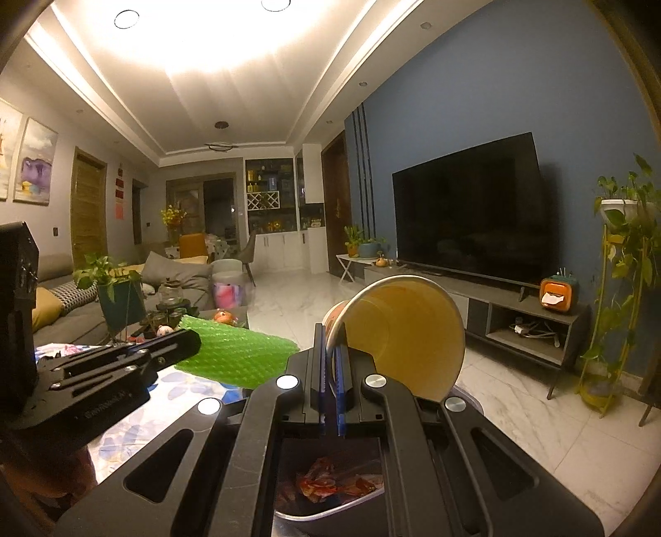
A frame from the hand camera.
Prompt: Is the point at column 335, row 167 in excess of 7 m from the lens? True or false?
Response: False

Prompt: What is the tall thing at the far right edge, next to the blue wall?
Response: A plant stand with trailing green plants

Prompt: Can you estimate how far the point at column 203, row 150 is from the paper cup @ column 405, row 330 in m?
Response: 5.38

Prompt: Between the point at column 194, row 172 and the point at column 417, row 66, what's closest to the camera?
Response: point at column 417, row 66

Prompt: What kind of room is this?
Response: It's a living room with a sofa and a shiny, pale tiled floor.

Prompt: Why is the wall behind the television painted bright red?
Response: The wall behind the television isn't red; it's a greyish blue.

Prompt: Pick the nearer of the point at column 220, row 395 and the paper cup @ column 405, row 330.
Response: paper cup @ column 405, row 330

